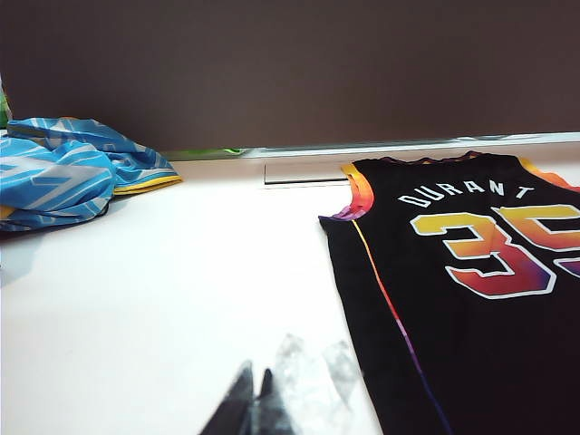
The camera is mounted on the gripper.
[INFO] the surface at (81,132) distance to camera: 0.61 m
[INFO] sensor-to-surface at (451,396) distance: 0.28 m
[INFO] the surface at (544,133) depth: 0.75 m
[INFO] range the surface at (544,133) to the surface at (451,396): 0.65 m
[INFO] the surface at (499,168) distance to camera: 0.66 m
